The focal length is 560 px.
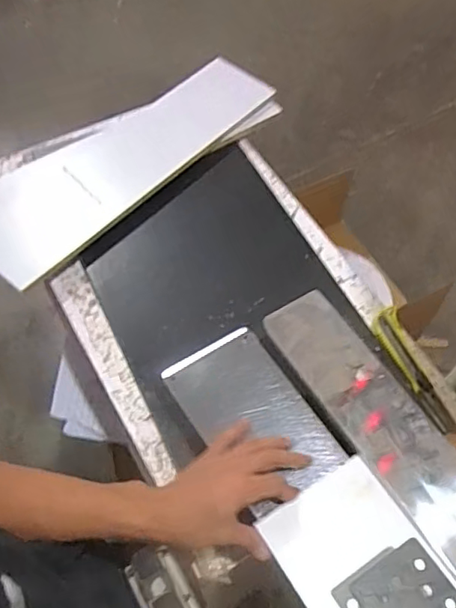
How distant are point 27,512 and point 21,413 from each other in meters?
1.240

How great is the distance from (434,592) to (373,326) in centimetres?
38.1

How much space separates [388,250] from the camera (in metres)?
1.939

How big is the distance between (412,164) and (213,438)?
1781 millimetres

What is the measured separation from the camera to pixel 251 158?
967 millimetres

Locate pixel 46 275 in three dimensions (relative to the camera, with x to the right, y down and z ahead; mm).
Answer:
(-262, -40, 826)

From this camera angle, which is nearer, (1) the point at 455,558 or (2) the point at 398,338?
(1) the point at 455,558

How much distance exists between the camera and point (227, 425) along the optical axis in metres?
0.625

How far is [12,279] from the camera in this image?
81.1cm

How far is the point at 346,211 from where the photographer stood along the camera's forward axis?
2.018 metres

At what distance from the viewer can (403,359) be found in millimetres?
756

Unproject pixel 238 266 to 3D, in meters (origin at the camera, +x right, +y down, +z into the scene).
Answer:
(0.016, -0.053, 0.835)

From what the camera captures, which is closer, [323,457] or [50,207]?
[323,457]

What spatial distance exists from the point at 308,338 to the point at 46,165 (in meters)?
0.520

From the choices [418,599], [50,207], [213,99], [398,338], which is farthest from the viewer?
[213,99]

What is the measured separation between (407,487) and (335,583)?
0.413ft

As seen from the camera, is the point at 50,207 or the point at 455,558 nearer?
the point at 455,558

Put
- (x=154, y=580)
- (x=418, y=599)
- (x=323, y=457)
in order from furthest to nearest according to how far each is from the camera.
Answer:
(x=323, y=457)
(x=154, y=580)
(x=418, y=599)

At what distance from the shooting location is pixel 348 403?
0.623 meters

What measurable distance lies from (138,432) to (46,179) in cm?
42.9

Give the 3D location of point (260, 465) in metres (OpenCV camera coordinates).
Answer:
(0.034, 0.165, 0.556)

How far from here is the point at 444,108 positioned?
223.2 cm

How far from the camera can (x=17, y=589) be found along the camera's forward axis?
0.345m
